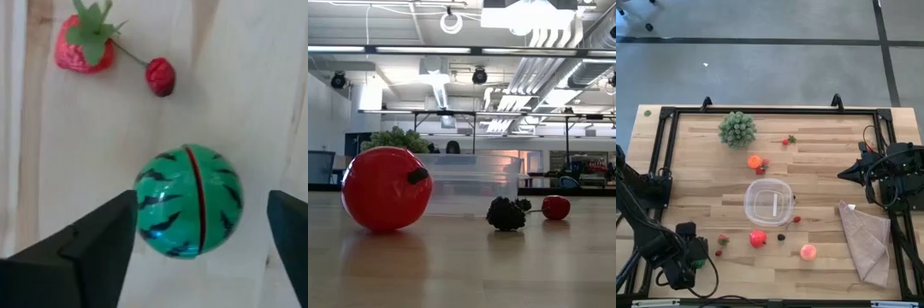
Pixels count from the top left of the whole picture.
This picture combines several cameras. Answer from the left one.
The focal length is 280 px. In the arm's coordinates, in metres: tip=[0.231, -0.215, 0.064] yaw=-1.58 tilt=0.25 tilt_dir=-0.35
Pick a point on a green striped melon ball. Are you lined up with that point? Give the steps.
Green striped melon ball: pixel (187, 201)
Going straight down, the gripper lands at: (201, 192)
Error right in the image ≈ -0.007 m
Error up in the image ≈ -0.003 m
Image right, in the arm's axes = (cos(yaw), sin(yaw)) = (cos(-1.58), sin(-1.58)) = (-0.009, -1.000)
Image up, in the arm's axes = (-sin(yaw), cos(yaw)) = (1.000, -0.009)
Move = error right * image right + error up * image up = -0.007 * (-0.009, -1.000) + (-0.003) * (1.000, -0.009) = (-0.003, 0.007) m
New position = tip + move = (0.231, -0.215) + (-0.003, 0.007) = (0.228, -0.208) m
Distance to move = sqrt((-0.003)^2 + 0.007^2) = 0.008 m
Lined up (within 0.02 m)? 0.008 < 0.02, so yes
